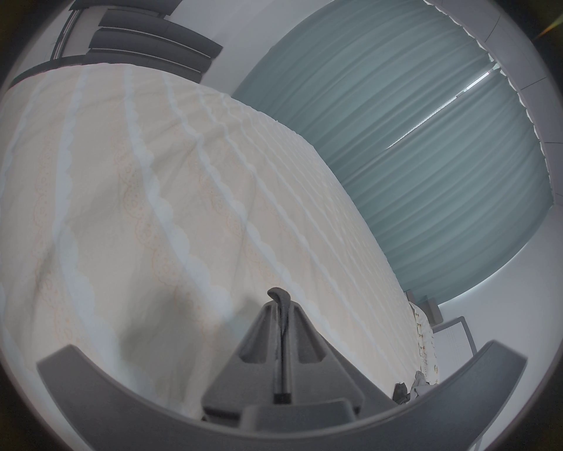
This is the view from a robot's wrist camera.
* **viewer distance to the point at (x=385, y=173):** 105.7 cm
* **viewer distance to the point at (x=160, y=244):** 8.8 cm
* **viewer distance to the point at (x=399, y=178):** 101.3 cm
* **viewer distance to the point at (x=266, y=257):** 15.6 cm
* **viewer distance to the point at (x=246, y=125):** 31.5 cm
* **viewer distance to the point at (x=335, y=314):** 18.6 cm
